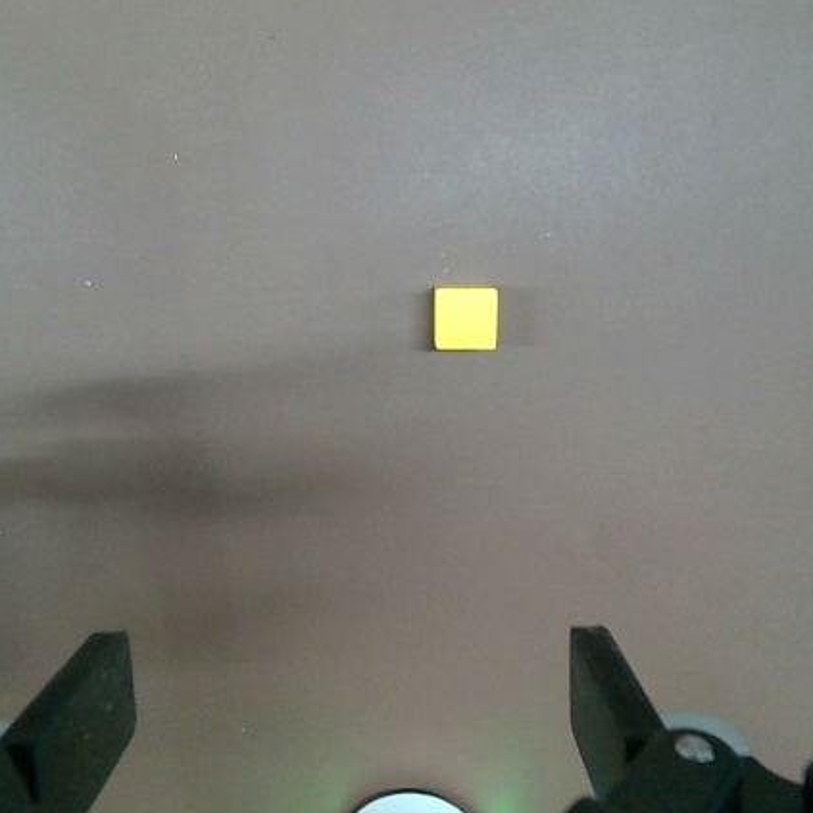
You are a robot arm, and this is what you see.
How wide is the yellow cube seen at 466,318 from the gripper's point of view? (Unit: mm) ~51 mm.
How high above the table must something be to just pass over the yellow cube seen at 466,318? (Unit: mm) ~38 mm.
